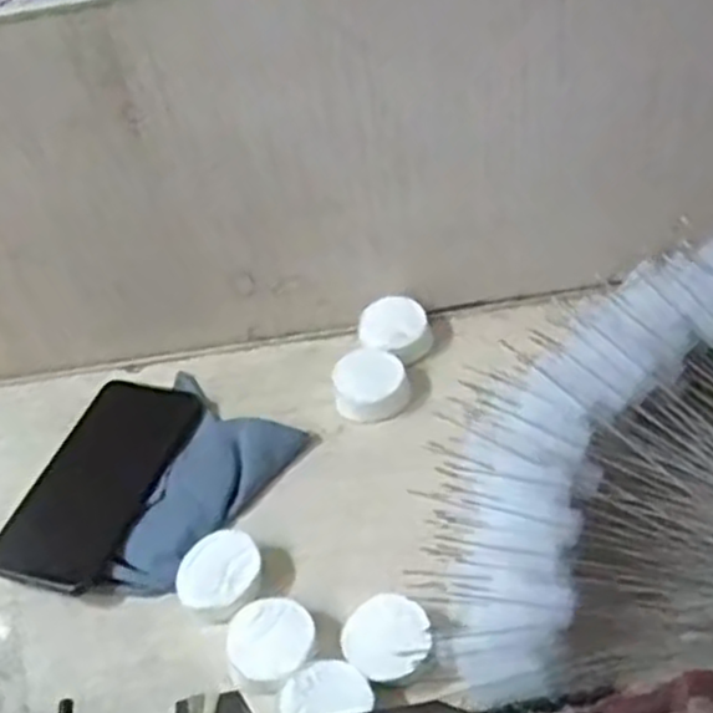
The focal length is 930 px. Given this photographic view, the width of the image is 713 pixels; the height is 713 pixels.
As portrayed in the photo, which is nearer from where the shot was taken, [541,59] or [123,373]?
[541,59]

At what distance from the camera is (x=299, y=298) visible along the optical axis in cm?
66.8

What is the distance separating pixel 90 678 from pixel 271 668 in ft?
0.36

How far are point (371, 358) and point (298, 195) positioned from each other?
0.12m

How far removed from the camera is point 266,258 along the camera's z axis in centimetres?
63.7

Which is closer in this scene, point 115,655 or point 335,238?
point 115,655

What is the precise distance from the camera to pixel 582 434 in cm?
50.4

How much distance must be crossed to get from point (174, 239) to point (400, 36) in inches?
7.84

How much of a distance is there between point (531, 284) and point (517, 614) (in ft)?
0.93

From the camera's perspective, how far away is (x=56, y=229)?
610 mm

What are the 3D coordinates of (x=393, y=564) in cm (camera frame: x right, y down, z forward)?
(2.2, 12.3, 54.6)

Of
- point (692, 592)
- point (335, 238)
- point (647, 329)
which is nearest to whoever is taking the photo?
point (692, 592)

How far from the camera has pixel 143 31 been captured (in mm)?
521

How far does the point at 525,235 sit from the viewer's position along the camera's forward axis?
649 mm

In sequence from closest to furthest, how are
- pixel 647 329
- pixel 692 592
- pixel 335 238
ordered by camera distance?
pixel 692 592
pixel 647 329
pixel 335 238

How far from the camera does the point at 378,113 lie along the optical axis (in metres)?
0.57

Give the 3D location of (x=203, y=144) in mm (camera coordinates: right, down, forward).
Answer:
(-94, -129, 573)

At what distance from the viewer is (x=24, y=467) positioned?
2.034 ft

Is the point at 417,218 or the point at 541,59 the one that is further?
the point at 417,218

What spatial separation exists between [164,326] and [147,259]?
0.190ft

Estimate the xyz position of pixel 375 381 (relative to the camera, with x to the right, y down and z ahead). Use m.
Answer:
(0.013, 0.017, 0.620)

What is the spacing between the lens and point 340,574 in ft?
1.81

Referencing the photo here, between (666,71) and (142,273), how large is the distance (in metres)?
0.36
